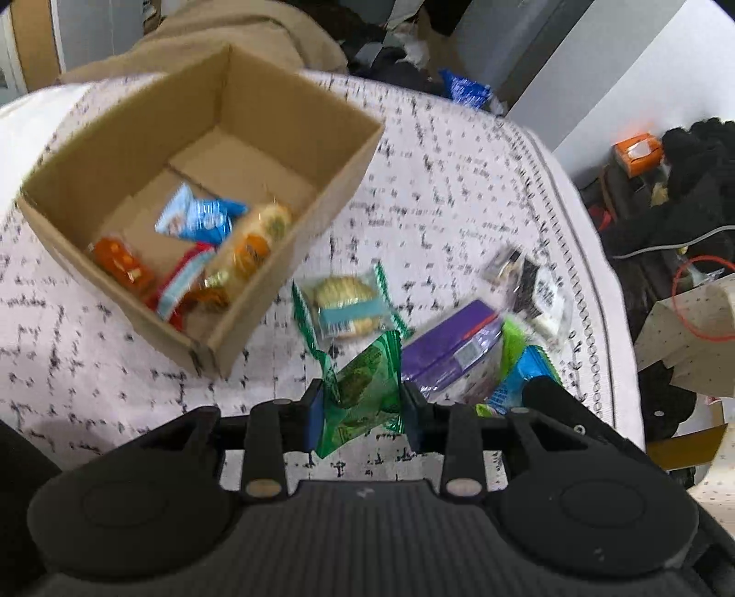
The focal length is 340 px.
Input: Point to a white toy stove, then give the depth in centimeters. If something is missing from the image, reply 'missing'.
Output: missing
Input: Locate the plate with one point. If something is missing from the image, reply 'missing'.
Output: missing
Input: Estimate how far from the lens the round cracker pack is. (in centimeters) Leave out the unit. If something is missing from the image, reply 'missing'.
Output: 24.5
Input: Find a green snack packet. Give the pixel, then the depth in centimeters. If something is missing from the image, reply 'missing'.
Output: (363,395), 14.2 cm
